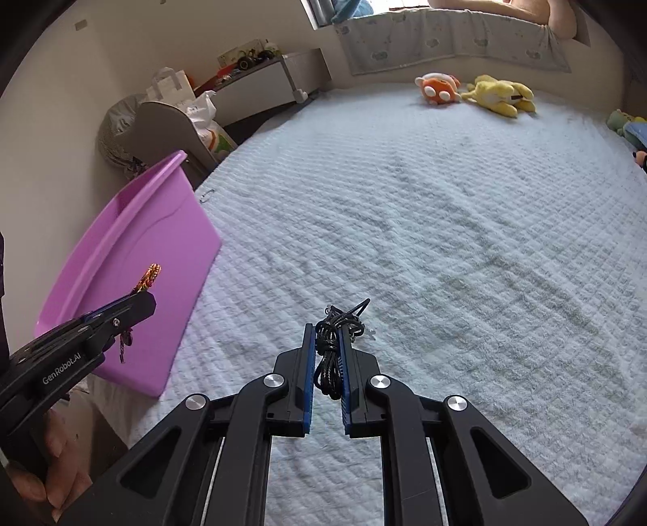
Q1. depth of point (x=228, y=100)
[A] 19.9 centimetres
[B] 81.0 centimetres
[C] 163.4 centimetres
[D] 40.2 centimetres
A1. [B]

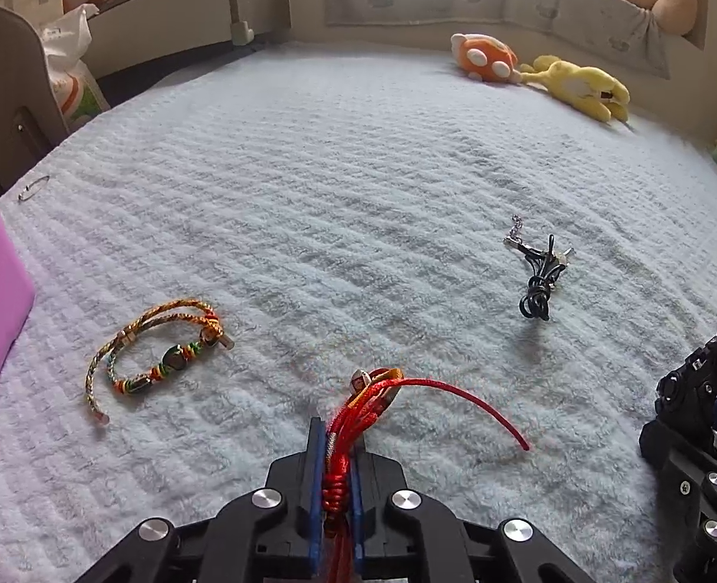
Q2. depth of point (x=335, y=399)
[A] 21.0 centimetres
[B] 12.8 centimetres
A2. [B]

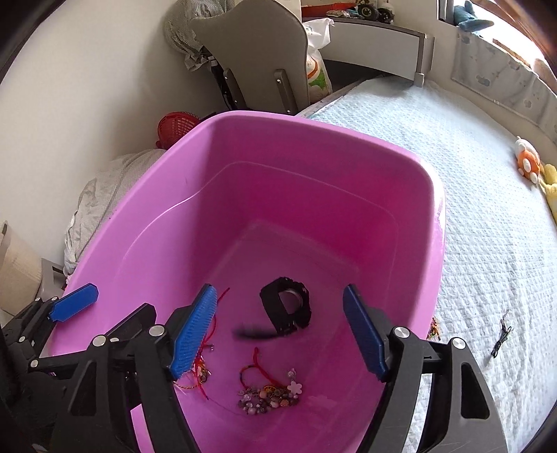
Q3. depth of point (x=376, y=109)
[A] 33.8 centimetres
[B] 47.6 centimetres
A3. [B]

